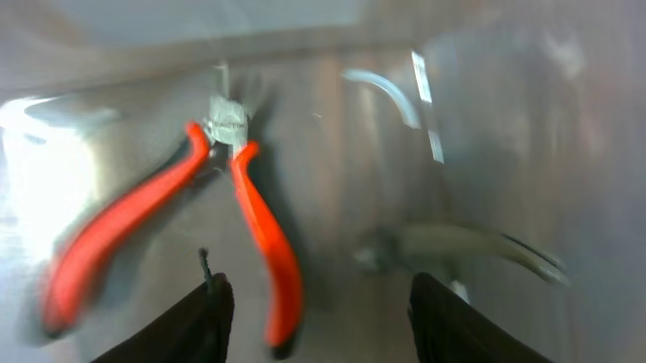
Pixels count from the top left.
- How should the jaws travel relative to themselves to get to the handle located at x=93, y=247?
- I'd say 8 cm left, 0 cm up and 2 cm forward.
